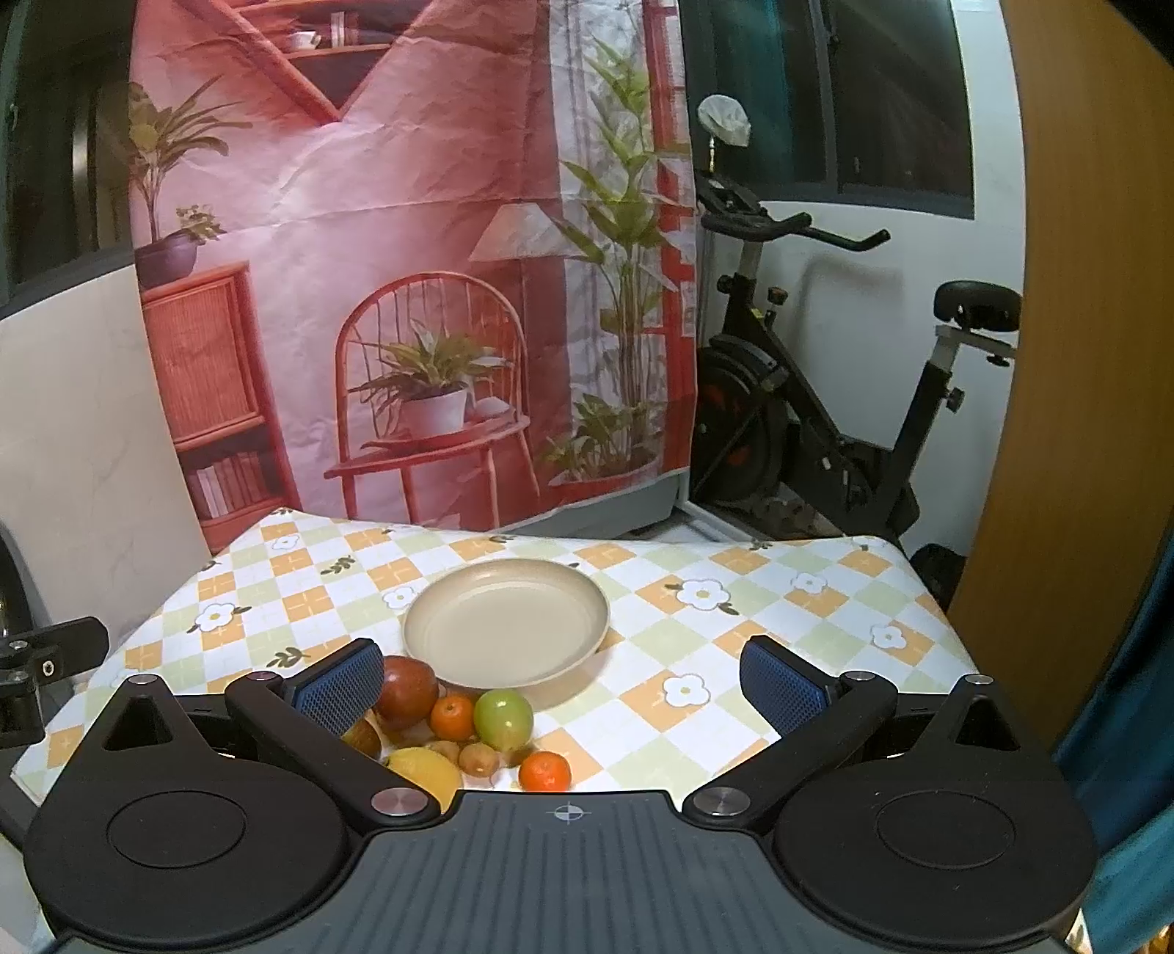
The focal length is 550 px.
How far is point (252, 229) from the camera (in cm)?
75.2
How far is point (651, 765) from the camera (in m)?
0.377
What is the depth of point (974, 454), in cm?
111.8
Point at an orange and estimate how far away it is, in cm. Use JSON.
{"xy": [544, 770], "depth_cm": 35.1}
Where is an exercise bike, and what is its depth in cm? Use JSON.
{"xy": [764, 428], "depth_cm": 138.3}
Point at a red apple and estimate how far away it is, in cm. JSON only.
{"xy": [409, 693], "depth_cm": 39.8}
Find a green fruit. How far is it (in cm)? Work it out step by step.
Position in the image: (503, 717)
Edges: (474, 720), (533, 720)
Span in pixels = 533 − 474 = 59 px
Actual span ≈ 4.4 cm
Distance from the camera = focal length × actual span / span in pixels = 550 × 4.4 / 59 = 41.0 cm
